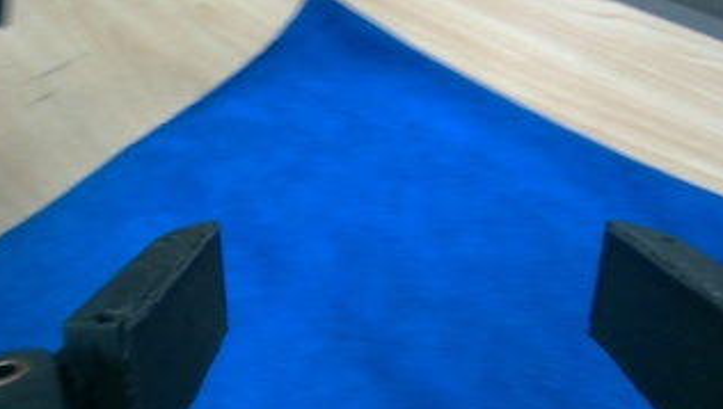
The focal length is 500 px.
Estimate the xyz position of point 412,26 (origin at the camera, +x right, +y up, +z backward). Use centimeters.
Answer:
(3.3, 11.5, -32.2)

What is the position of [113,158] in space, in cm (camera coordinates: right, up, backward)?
(-12.7, 2.3, -25.6)

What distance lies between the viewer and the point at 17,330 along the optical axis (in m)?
0.20

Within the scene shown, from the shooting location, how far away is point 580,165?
0.24 m

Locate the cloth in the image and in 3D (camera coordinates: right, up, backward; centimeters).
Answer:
(433,286), at (3.0, -3.5, -20.8)

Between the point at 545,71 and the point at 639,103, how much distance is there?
5.4cm

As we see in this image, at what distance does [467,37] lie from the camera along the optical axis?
31.3 centimetres

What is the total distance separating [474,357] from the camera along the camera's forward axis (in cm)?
18.9

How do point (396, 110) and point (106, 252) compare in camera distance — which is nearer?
point (106, 252)

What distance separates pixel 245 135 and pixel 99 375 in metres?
0.21

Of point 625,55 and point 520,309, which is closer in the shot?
point 520,309

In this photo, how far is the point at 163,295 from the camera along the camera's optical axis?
0.232 feet

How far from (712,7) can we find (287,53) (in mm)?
1474

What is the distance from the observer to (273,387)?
0.18 metres

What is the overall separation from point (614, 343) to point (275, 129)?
0.688 ft

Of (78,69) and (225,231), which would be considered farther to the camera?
(78,69)

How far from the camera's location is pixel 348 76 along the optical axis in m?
0.29

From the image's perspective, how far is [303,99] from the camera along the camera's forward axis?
0.917 feet
